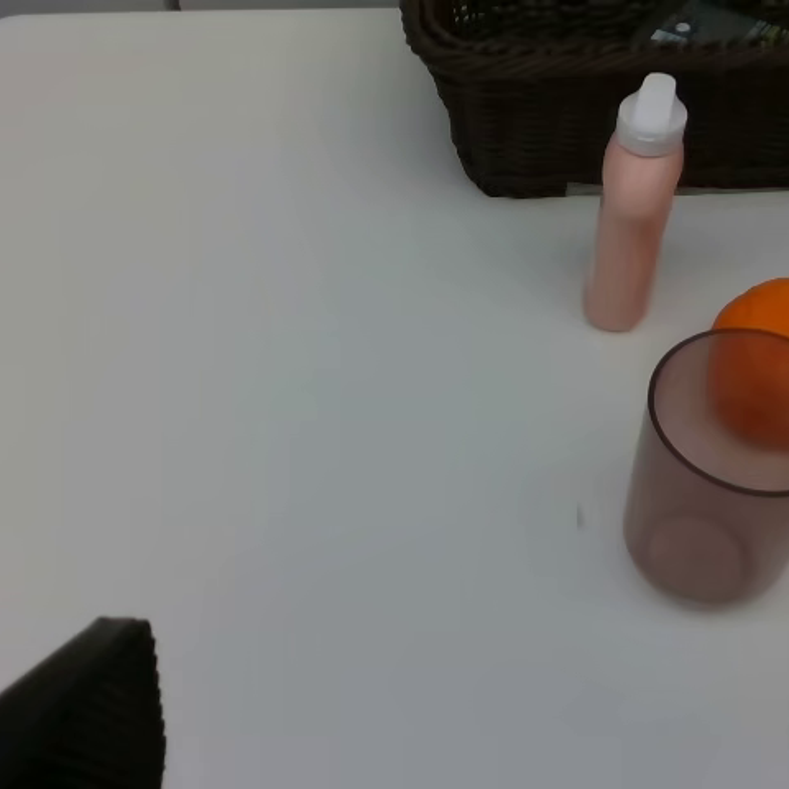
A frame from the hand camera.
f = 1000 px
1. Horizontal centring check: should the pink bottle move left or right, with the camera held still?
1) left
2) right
1
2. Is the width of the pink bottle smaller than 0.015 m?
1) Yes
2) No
2
